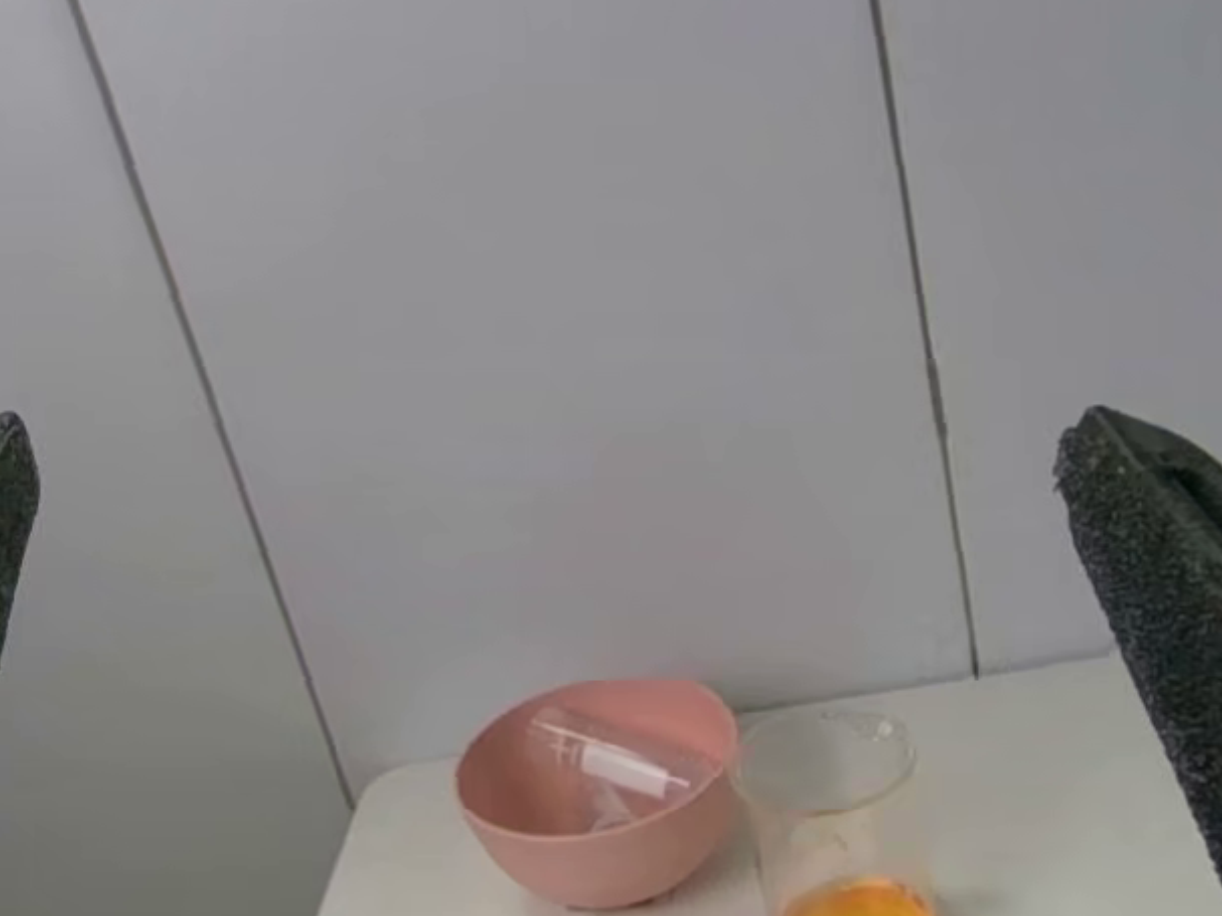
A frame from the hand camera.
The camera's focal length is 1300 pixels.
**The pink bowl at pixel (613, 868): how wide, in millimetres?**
138 millimetres.

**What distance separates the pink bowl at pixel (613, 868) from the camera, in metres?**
0.622 metres.

